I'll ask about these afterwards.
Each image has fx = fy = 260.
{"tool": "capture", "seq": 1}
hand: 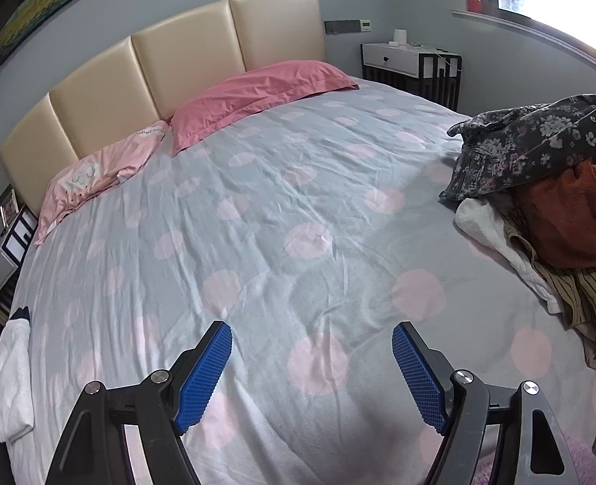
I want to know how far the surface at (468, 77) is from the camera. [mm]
approximately 1035 mm
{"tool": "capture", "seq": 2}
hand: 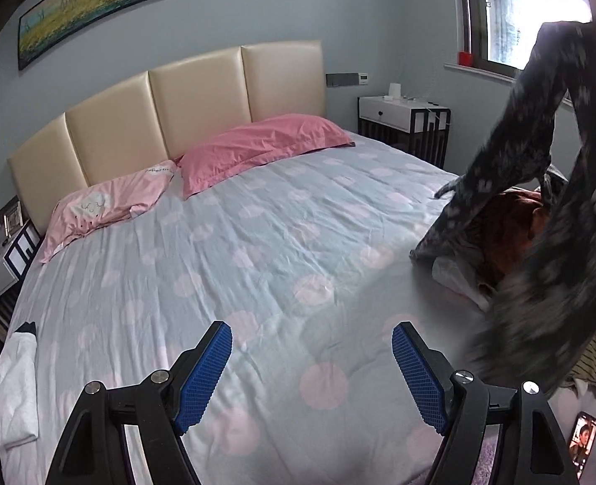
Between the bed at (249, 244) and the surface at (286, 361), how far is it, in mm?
approximately 307 mm
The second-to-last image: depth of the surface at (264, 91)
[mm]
approximately 816 mm
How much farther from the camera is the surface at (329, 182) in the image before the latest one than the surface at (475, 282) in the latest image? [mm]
104 mm
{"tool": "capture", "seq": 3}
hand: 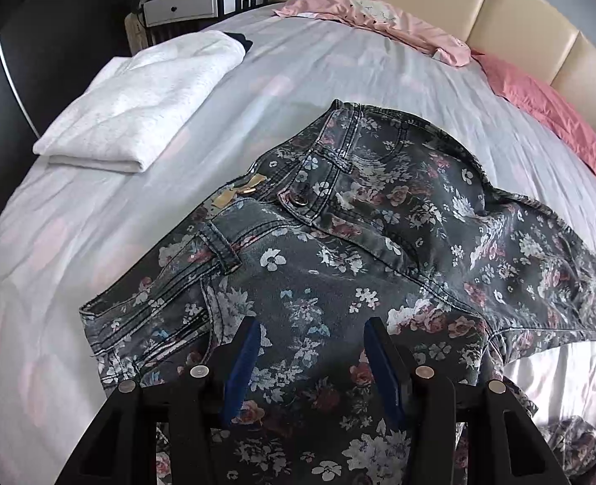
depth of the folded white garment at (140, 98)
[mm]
approximately 247 mm
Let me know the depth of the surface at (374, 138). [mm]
approximately 277 mm
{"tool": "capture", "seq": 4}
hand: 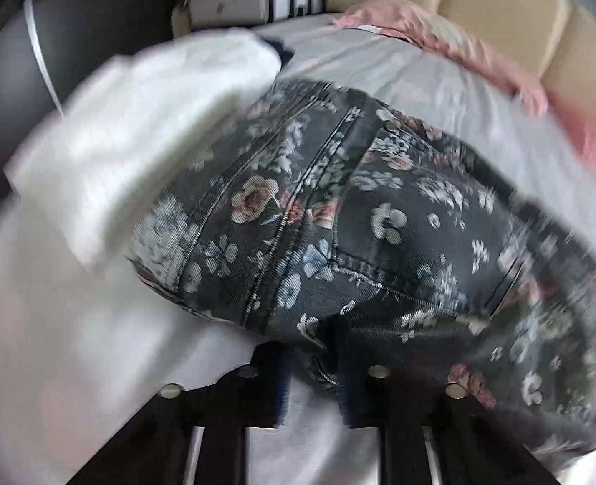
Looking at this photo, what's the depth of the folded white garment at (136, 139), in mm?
approximately 161 mm
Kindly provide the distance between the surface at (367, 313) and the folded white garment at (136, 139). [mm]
approximately 200 mm
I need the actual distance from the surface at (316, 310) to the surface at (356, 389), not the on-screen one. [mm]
approximately 37 mm
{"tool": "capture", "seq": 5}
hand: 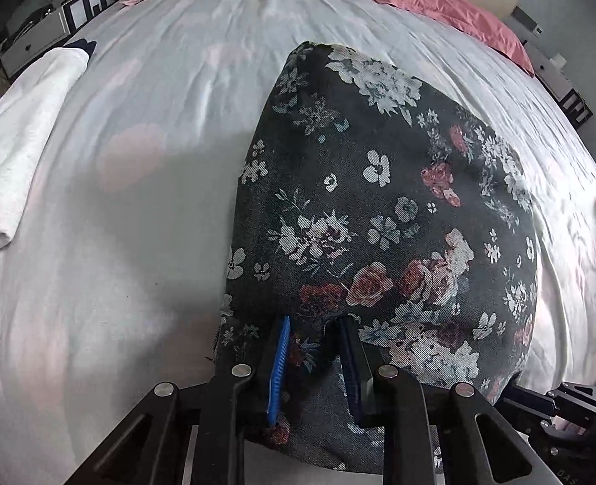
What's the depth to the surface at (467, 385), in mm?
approximately 59 mm
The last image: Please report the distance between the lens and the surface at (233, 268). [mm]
approximately 115 mm
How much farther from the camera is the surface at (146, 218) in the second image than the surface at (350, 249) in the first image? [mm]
418 mm
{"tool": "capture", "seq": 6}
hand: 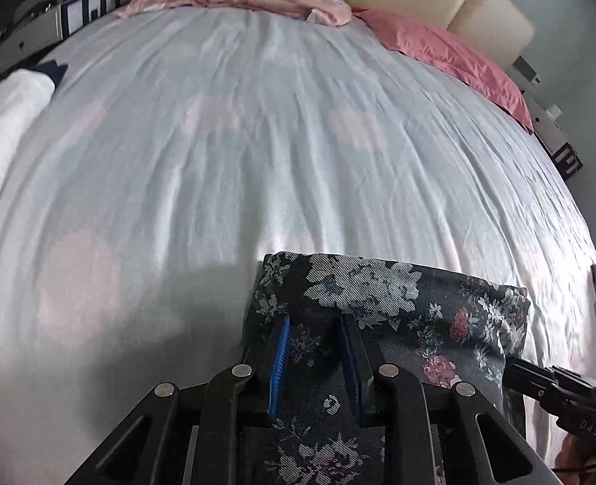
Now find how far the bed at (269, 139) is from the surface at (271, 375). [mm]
approximately 178 mm
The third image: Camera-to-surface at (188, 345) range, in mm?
approximately 154 mm
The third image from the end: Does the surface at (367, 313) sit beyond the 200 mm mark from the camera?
no
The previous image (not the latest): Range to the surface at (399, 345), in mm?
approximately 105 mm
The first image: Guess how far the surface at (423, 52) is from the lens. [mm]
approximately 934 mm
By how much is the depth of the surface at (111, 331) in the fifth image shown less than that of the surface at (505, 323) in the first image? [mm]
113 mm
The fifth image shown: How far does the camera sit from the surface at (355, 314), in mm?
approximately 107 mm
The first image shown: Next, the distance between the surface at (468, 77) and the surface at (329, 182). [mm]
approximately 1382 mm
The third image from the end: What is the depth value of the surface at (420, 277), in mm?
approximately 96 mm
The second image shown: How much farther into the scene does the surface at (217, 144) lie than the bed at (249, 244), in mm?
approximately 357 mm
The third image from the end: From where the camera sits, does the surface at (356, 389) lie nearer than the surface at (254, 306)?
yes
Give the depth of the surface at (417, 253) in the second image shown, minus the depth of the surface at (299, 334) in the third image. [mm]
334 mm
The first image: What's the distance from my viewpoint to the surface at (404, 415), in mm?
approximately 205 mm
